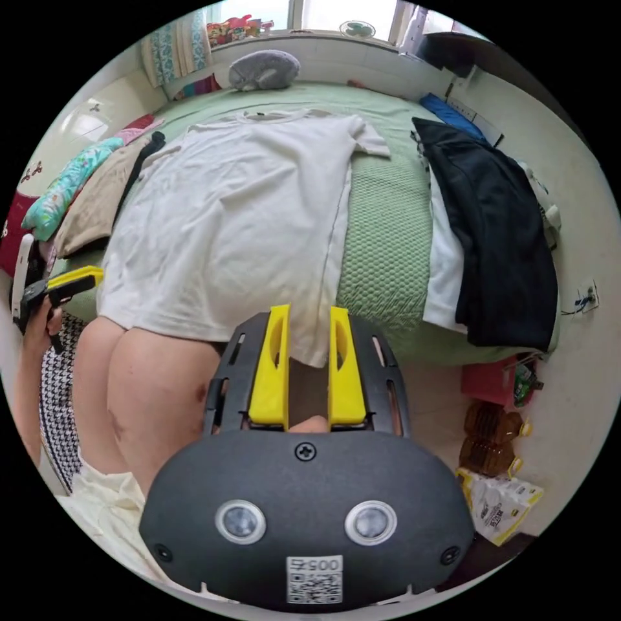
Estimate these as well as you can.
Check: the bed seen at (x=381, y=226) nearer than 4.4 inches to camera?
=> No
